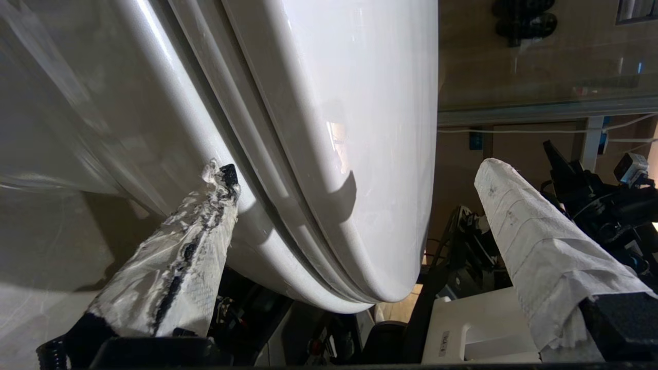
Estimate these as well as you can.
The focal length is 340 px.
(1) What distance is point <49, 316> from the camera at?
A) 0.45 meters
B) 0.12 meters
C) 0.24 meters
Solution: A
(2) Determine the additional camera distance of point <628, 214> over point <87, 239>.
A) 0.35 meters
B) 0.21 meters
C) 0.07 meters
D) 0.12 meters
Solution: D
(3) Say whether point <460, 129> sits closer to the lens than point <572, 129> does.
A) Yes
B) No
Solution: B
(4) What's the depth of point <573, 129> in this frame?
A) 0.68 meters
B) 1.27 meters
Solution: B
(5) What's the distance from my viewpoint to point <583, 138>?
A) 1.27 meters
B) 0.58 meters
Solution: A
